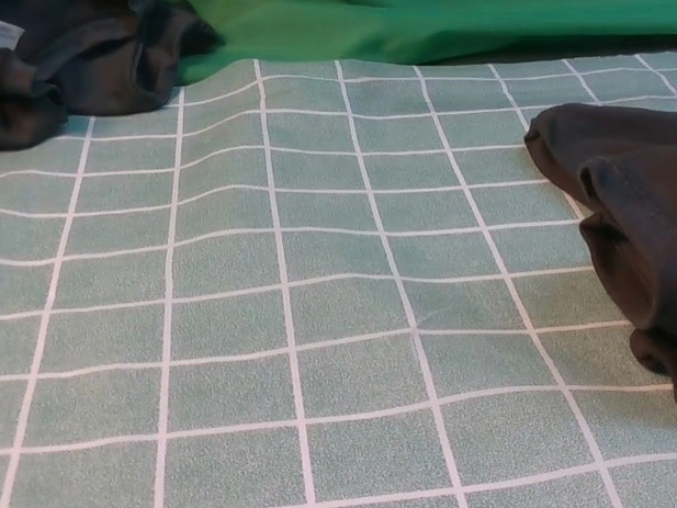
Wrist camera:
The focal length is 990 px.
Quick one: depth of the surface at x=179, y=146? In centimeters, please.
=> 52.8 cm
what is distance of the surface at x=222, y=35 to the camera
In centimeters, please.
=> 63.0 cm
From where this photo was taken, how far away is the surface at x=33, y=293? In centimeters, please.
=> 41.4 cm
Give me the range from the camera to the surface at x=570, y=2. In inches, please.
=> 24.9 in
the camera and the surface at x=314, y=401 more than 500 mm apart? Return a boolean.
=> false
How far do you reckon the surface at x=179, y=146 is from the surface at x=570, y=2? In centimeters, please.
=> 27.5 cm
